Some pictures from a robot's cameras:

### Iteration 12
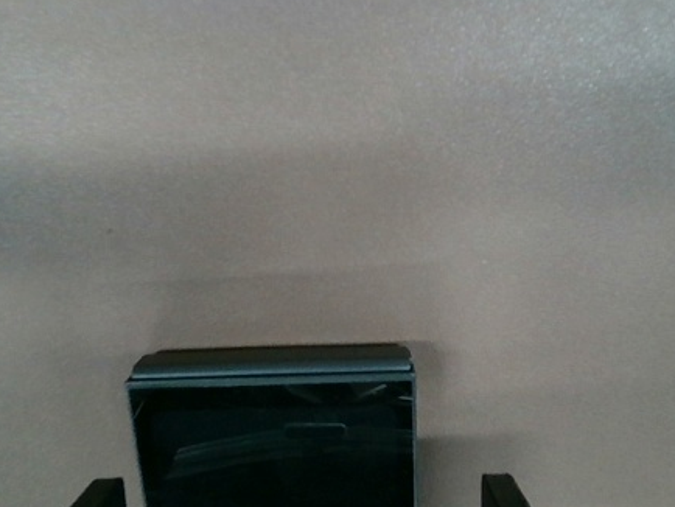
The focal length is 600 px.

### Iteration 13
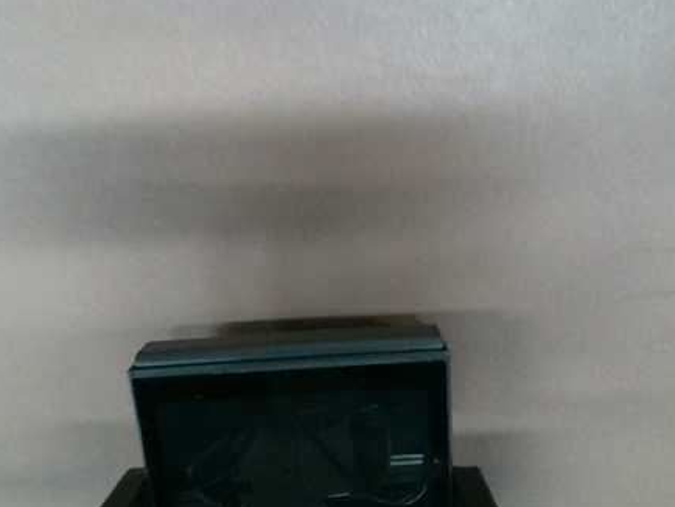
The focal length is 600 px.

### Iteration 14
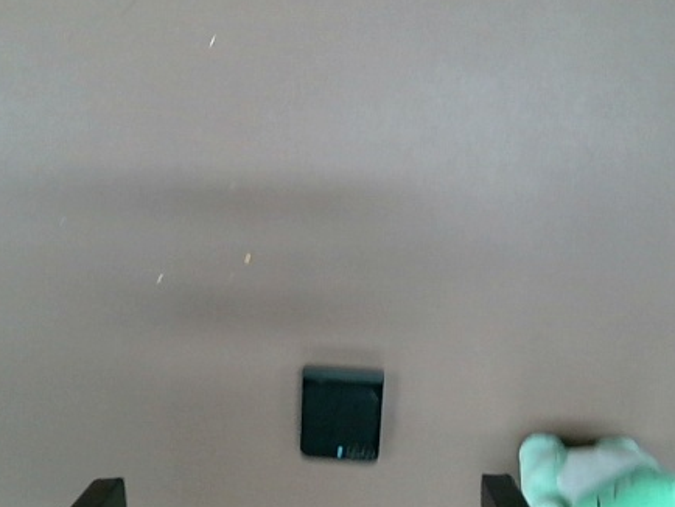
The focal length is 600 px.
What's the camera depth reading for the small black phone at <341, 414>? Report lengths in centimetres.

Looks like 52.4 cm.

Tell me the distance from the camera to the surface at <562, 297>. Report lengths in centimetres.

Around 50.3 cm.

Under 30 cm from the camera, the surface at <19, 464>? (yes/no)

no

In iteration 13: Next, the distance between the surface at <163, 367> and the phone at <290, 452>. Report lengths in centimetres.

3.3 cm or so.

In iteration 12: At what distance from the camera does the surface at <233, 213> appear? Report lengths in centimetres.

15.1 cm from the camera.

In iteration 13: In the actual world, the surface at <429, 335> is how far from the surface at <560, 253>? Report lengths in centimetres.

It's about 4.1 cm.

